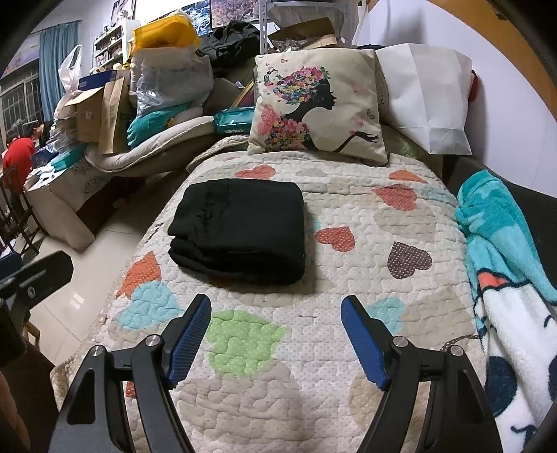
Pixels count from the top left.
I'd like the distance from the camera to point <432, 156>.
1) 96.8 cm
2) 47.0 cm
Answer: 2) 47.0 cm
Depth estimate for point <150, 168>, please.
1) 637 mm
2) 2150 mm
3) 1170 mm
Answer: 1) 637 mm
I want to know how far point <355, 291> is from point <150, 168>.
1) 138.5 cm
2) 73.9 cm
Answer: 2) 73.9 cm
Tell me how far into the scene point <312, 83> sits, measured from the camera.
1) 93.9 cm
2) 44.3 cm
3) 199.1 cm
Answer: 2) 44.3 cm
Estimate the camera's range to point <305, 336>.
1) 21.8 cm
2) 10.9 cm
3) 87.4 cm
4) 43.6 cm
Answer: 1) 21.8 cm
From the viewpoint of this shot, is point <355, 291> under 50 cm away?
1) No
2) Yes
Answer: 2) Yes
